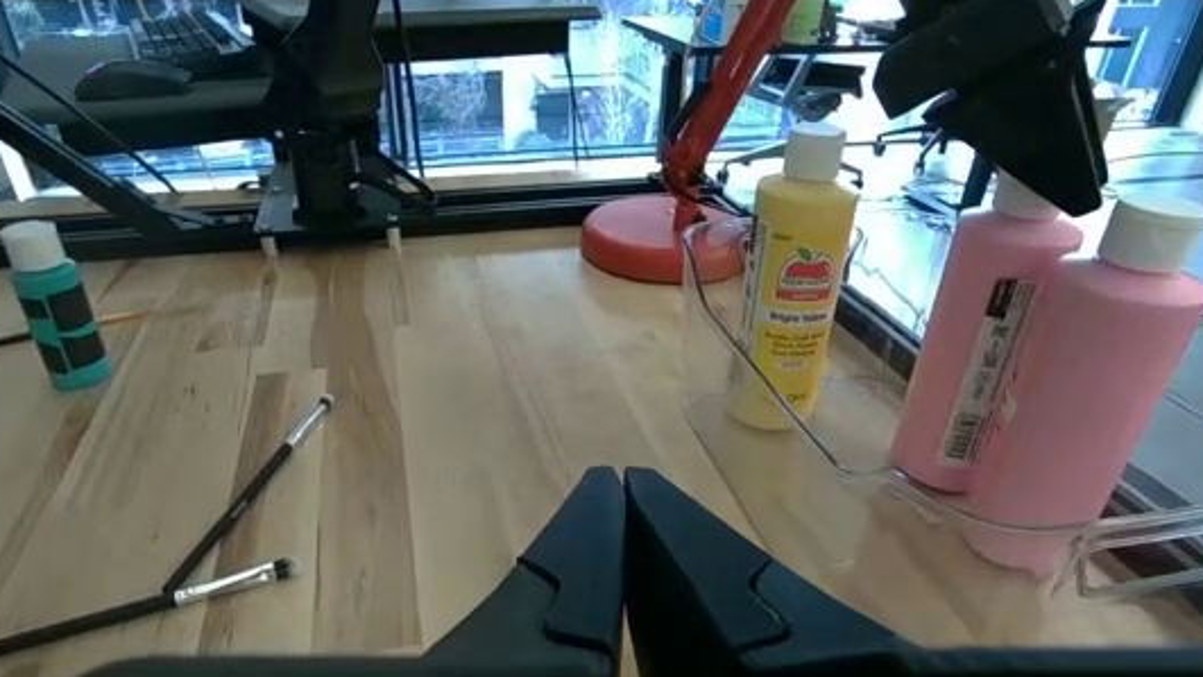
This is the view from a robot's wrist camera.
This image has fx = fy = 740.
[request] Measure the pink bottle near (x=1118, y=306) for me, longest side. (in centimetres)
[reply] about 14.2 centimeters
